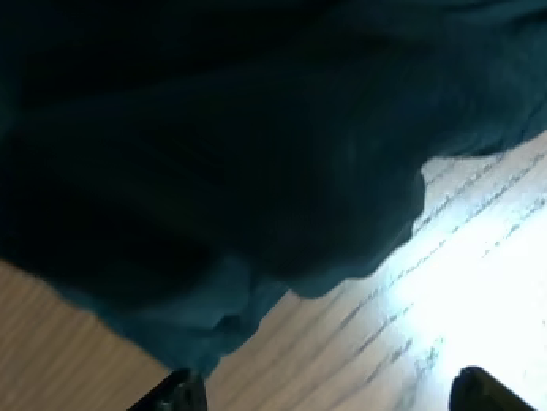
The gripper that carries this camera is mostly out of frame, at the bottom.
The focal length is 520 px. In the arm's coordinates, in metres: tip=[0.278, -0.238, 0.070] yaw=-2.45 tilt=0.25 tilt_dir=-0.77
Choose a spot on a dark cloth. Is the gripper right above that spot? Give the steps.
Dark cloth: at (222, 78)
Spot straight below the gripper: (332, 281)
Error right in the image ~ -0.032 m
Error up in the image ~ 0.060 m
Image right, in the arm's axes = (cos(yaw), sin(yaw)) = (cos(-2.45), sin(-2.45)) = (-0.770, -0.638)
Image up, in the arm's axes = (-sin(yaw), cos(yaw)) = (0.638, -0.770)
Move = error right * image right + error up * image up = -0.032 * (-0.770, -0.638) + 0.060 * (0.638, -0.770) = (0.063, -0.026) m
Goal = tip + move = (0.278, -0.238) + (0.063, -0.026) = (0.341, -0.264) m
Length of the move = sqrt(0.063**2 + (-0.026)**2) = 0.068 m
Lined up (within 0.02 m)? 0.068 >= 0.02, so no
